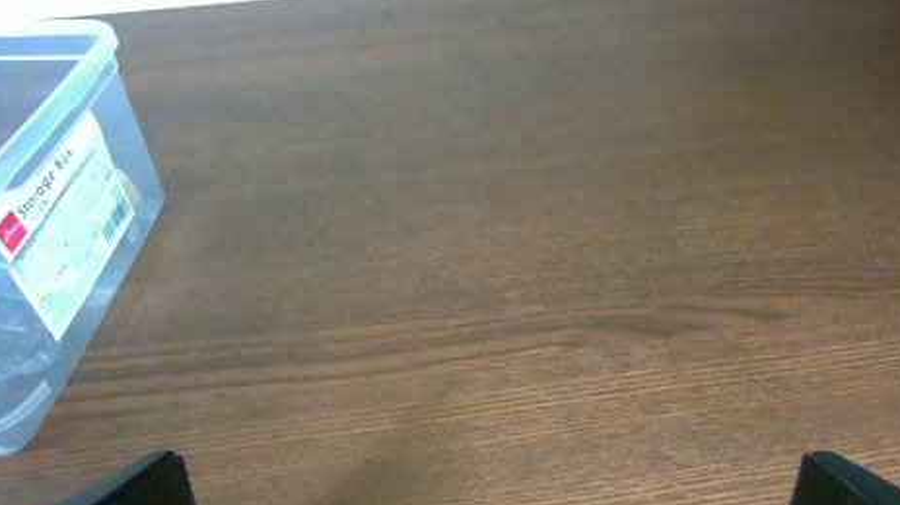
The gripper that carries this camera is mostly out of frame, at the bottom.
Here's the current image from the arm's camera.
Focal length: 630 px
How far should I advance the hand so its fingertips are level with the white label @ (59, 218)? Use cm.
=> 15.8 centimetres in the pointing direction.
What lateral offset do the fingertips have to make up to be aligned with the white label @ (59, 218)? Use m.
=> 0.169 metres to the left to line up with the white label @ (59, 218).
